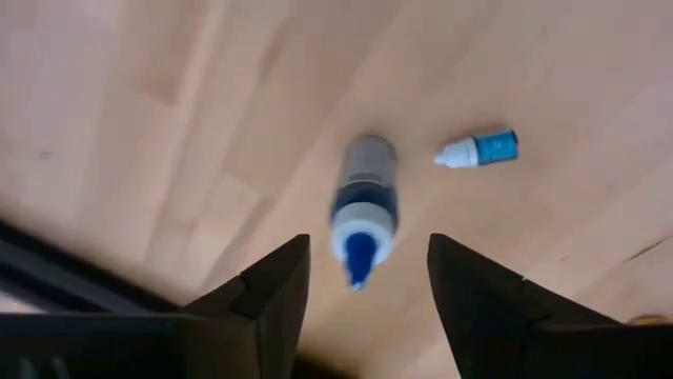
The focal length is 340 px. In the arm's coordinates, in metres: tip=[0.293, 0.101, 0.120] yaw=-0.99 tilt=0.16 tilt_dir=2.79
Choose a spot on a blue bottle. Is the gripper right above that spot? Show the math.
Blue bottle: pixel (364, 205)
Spot straight below the gripper: (376, 183)
Offset right in the image ≈ -0.005 m
Offset up in the image ≈ -0.004 m
Image right, in the arm's axes = (cos(yaw), sin(yaw)) = (cos(-0.99), sin(-0.99)) = (0.549, -0.836)
Image up, in the arm's axes = (-sin(yaw), cos(yaw)) = (0.836, 0.549)
Move = offset right × image right + offset up × image up = -0.005 × (0.549, -0.836) + (-0.004) × (0.836, 0.549) = (-0.006, 0.002) m
Target = tip + move = (0.293, 0.101) + (-0.006, 0.002) = (0.287, 0.103) m
Distance to move = √((-0.006)² + 0.002²) = 0.006 m
Lined up (within 0.02 m)? 0.006 < 0.02, so yes
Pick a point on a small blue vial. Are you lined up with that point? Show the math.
Small blue vial: pixel (481, 150)
Spot straight below the gripper: (376, 183)
Offset right in the image ≈ 0.060 m
Offset up in the image ≈ 0.000 m
Image right, in the arm's axes = (cos(yaw), sin(yaw)) = (cos(-0.99), sin(-0.99)) = (0.549, -0.836)
Image up, in the arm's axes = (-sin(yaw), cos(yaw)) = (0.836, 0.549)
Move = offset right × image right + offset up × image up = 0.060 × (0.549, -0.836) + 0.000 × (0.836, 0.549) = (0.033, -0.050) m
Target = tip + move = (0.293, 0.101) + (0.033, -0.050) = (0.326, 0.051) m
Distance to move = √(0.033² + (-0.050)²) = 0.060 m
Lined up (within 0.02 m)? 0.060 ≥ 0.02, so no
